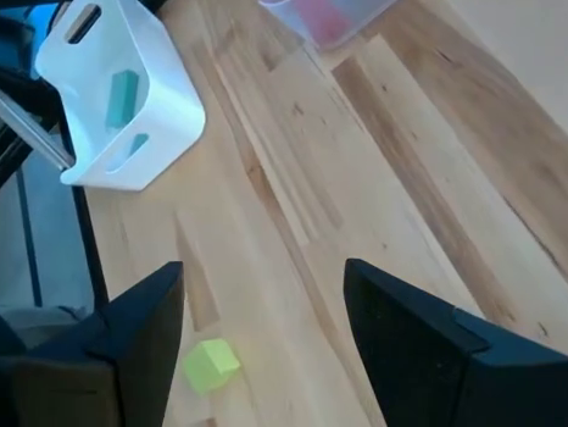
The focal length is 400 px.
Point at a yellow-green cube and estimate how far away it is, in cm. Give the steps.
Position in the image: (212, 365)
Edges: (186, 376), (233, 352)
Size in the image = sqrt((233 - 186)^2 + (376 - 352)^2) = 53 px
True size ≈ 4.3 cm
Depth = focal length * true size / size in the image = 400 * 4.3 / 53 = 32.5 cm
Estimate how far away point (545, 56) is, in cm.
23.4
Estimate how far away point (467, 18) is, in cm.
26.3
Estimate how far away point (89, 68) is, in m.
0.465
